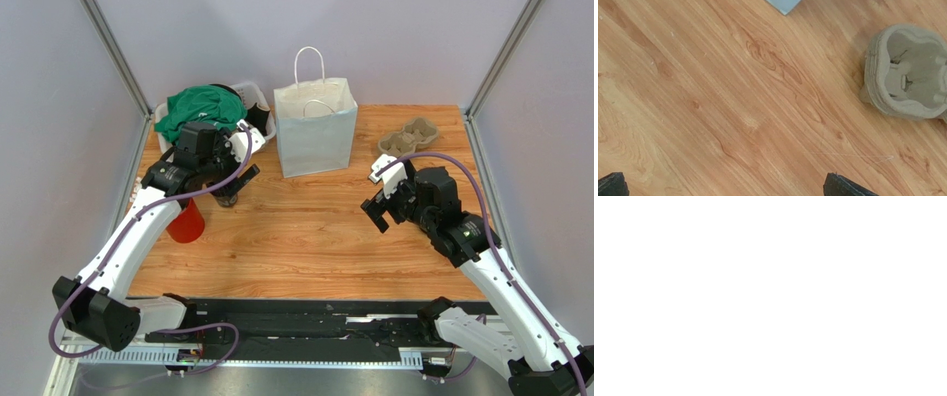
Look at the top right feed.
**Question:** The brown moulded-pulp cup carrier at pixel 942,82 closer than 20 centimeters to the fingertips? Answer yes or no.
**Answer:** No.

